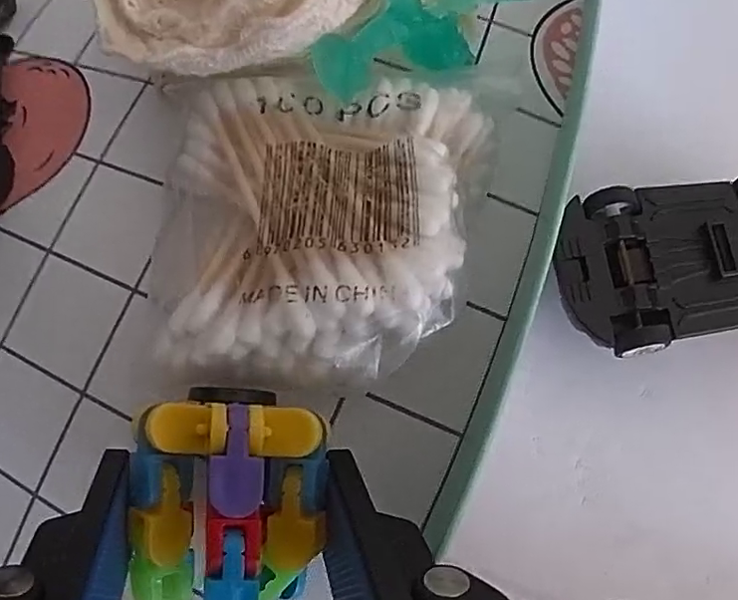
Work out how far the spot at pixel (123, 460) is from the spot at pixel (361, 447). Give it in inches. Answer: about 2.1 inches
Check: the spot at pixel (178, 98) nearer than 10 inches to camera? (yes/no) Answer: yes
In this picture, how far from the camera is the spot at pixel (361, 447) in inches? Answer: about 5.2 inches
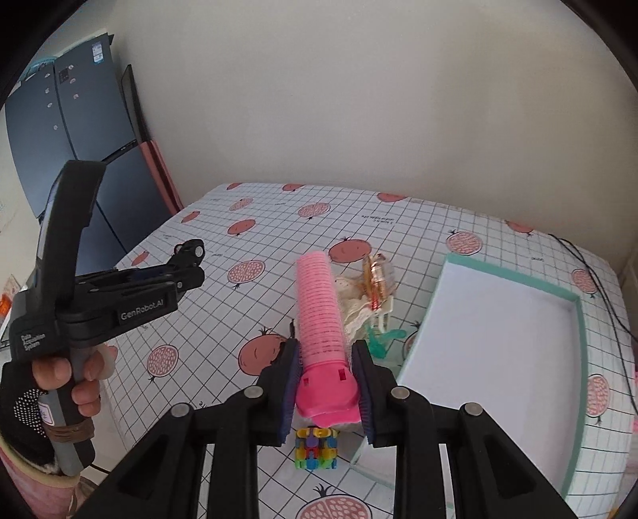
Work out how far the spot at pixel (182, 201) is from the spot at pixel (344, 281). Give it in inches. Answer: about 61.0 inches
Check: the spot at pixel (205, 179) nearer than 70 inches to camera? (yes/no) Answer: yes
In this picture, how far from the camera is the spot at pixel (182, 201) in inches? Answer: about 53.7 inches
